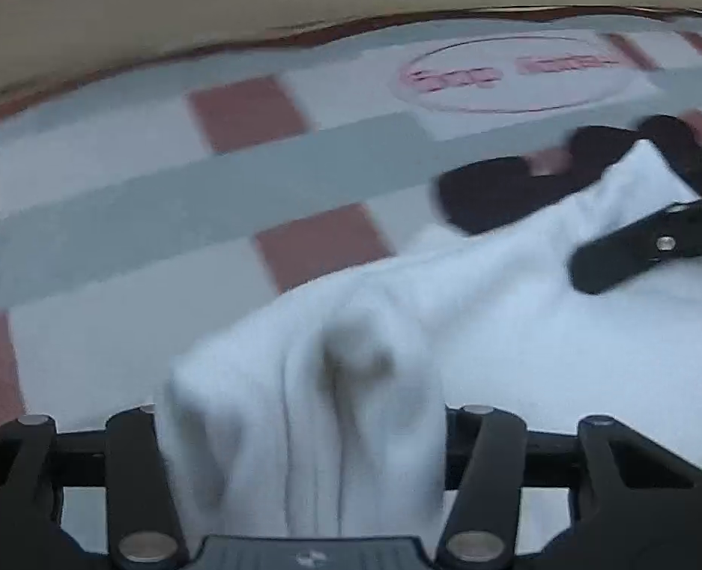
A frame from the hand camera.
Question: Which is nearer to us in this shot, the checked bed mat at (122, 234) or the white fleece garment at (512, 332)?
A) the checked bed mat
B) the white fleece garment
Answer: B

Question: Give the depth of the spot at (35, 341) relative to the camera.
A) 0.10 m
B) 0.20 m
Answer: B

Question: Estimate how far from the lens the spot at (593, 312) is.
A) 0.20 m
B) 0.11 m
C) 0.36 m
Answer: A

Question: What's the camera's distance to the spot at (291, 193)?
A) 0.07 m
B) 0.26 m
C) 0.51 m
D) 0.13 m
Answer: B

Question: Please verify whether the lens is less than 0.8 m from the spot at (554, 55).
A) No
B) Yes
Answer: B

